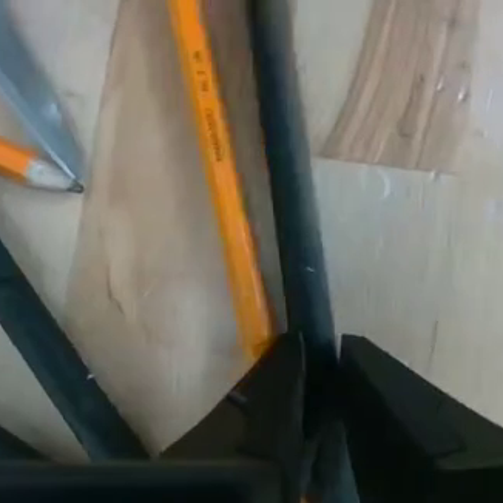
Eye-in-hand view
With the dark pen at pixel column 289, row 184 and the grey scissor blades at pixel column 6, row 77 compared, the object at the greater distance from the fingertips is the grey scissor blades.
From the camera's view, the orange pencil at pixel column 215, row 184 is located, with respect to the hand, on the left.
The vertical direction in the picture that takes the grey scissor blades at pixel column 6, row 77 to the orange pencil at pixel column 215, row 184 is down.
